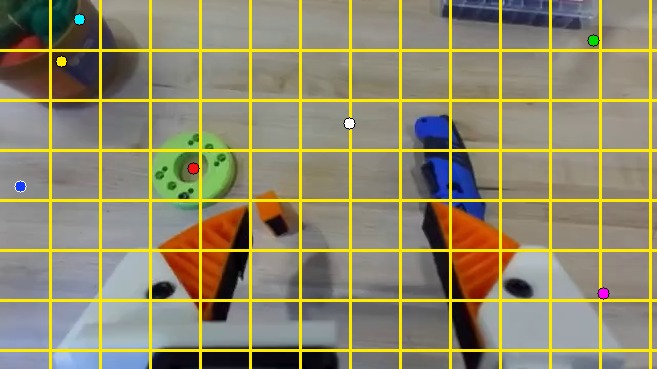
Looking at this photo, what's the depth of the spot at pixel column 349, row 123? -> Depth: 457 mm.
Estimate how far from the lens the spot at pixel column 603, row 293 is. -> The spot at pixel column 603, row 293 sits about 404 mm away.
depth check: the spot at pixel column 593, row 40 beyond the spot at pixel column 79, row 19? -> Yes
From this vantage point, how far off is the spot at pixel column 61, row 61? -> Looks like 387 mm.
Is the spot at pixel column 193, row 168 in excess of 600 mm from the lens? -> No
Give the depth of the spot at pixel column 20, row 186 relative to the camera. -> 426 mm from the camera.
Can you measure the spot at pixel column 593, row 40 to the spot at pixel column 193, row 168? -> My estimate is 539 mm.
